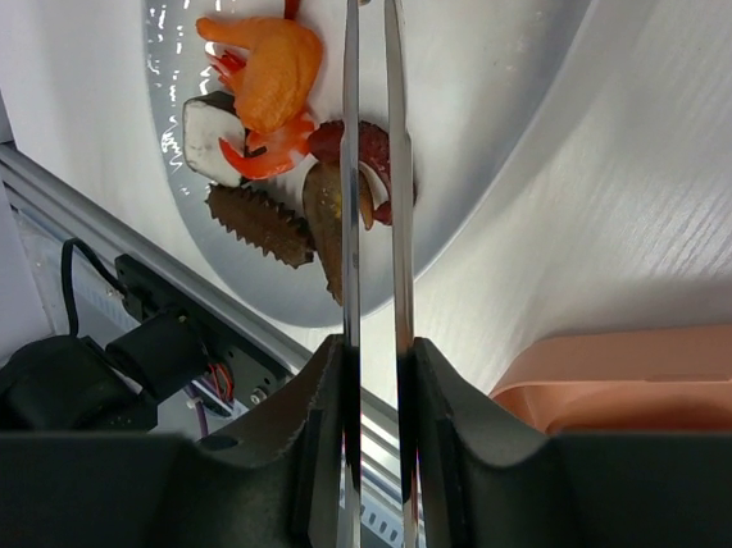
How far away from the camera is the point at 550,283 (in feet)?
0.73

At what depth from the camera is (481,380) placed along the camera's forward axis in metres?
0.27

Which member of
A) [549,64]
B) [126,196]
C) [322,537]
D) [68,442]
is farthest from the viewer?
[126,196]

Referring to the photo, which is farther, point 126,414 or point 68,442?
point 126,414

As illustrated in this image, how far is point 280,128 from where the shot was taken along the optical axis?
246mm

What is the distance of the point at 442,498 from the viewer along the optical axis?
0.253 ft

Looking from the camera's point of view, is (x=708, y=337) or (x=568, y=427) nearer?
(x=708, y=337)

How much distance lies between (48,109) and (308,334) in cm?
29.4

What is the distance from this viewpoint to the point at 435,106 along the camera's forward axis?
0.691 feet

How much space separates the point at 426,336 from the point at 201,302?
0.21 meters

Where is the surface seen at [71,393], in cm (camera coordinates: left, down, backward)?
(19.3, 7.9, -33.2)

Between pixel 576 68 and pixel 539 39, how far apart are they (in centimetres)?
2.3

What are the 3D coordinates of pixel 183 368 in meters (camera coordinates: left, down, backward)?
(0.145, 0.075, -0.404)

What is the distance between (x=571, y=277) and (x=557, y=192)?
0.04 m

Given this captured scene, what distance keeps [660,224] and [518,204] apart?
5.6 cm

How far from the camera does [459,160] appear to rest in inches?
8.17

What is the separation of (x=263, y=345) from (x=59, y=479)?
36.3 cm

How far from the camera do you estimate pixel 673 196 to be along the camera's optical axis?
0.18 m

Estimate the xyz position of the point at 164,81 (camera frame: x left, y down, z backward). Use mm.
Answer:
(110, -105, -278)

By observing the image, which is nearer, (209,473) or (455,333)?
(209,473)

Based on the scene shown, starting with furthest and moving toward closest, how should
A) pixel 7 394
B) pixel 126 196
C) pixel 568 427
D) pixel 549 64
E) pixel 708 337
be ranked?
pixel 126 196 > pixel 7 394 > pixel 568 427 > pixel 708 337 > pixel 549 64

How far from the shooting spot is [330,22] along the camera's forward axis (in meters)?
0.22

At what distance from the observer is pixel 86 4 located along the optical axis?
1.066 ft
